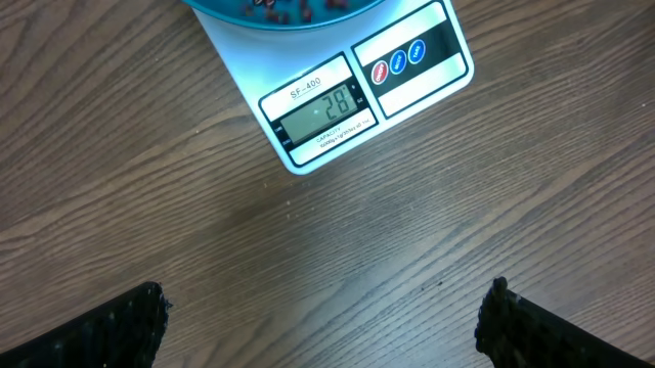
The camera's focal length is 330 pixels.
lateral gap from the jaws to the white scale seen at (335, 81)	Right 5 millimetres
the white scale offset from the jaw tips along pointing direction	165 millimetres
the white scale vert. offset from the gripper axis, wrist cam	Up 36 millimetres
